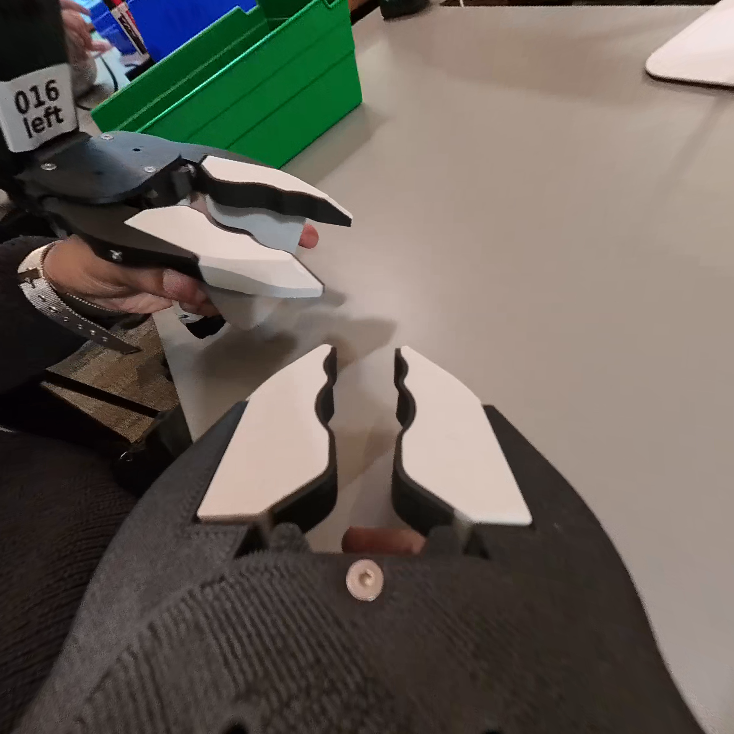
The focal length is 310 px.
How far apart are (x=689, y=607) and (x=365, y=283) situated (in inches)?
9.50

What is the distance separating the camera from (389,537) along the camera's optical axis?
0.515ft

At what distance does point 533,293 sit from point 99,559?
309mm

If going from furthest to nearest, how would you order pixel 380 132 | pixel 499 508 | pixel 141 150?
1. pixel 380 132
2. pixel 141 150
3. pixel 499 508

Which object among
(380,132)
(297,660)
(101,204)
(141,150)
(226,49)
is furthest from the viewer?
(226,49)

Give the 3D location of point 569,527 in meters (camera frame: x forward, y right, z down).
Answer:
(0.063, 0.041, 0.033)

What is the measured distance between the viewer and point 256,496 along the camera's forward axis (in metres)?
0.067

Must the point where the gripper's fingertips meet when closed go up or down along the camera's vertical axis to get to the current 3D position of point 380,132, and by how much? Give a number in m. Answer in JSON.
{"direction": "up", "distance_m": 0.262}

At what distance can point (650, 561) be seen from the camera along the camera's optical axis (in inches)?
4.95

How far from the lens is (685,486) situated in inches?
5.25

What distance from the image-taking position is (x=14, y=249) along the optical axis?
0.693ft

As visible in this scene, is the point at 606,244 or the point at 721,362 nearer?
the point at 721,362

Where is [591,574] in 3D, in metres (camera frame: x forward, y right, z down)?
(0.056, 0.041, 0.037)

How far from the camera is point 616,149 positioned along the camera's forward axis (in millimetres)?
233

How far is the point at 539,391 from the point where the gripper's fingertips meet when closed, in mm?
101

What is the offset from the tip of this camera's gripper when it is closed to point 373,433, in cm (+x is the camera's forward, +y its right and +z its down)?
(4.2, 0.4, 4.8)

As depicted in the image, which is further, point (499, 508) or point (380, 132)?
point (380, 132)

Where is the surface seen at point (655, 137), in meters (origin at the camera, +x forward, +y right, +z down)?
(0.227, 0.213, -0.170)

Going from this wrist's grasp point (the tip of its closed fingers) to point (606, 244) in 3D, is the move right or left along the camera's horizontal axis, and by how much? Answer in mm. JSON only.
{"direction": "right", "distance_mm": 155}

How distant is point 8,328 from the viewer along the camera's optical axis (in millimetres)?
218

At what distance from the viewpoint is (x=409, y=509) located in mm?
74

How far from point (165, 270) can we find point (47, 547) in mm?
172

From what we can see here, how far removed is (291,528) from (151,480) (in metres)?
0.279

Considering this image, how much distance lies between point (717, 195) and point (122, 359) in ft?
6.291

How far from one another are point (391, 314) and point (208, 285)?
0.120 meters

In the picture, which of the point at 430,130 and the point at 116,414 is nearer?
the point at 430,130

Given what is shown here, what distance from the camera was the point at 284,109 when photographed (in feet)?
1.135
